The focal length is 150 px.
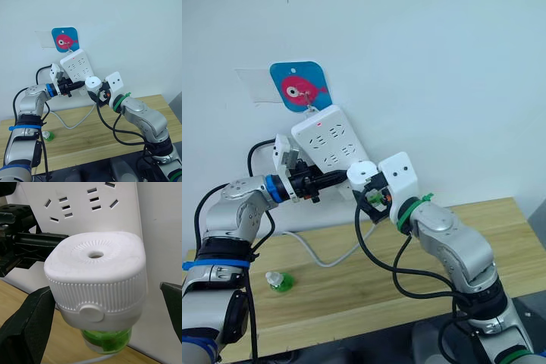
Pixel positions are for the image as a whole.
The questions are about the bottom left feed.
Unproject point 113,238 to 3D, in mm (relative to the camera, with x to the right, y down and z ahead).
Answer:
(15, -23, 98)

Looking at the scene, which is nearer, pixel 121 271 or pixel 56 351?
pixel 121 271

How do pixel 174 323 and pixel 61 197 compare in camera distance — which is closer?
pixel 174 323

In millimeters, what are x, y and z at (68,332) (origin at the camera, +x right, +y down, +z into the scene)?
(-47, 126, 314)

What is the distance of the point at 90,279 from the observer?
0.068 m

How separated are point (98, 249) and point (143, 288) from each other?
0.115ft

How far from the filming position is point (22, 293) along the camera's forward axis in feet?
1.349

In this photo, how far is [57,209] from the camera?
0.126 metres

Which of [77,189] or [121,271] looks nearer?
[121,271]

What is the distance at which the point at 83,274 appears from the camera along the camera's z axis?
0.229ft

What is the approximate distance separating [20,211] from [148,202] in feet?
0.376

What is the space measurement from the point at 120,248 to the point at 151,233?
75 millimetres

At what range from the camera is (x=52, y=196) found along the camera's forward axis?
12.1cm

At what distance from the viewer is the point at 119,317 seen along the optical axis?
0.076m

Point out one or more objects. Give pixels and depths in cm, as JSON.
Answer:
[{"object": "green liquid bottle", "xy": [106, 340], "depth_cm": 10.1}]

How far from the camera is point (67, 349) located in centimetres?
28.9

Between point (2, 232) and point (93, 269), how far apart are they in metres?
0.100

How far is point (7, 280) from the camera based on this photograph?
489 millimetres
